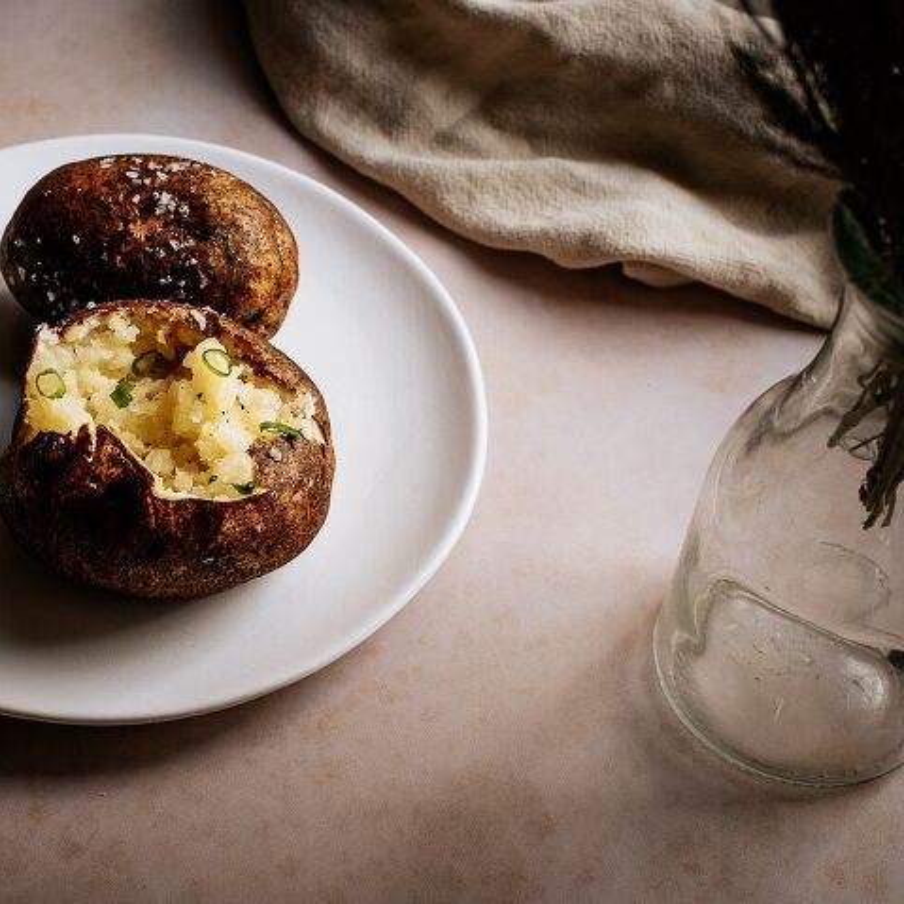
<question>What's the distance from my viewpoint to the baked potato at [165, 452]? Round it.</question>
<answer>~53 cm</answer>
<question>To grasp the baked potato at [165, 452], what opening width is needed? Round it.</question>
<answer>~9 cm</answer>
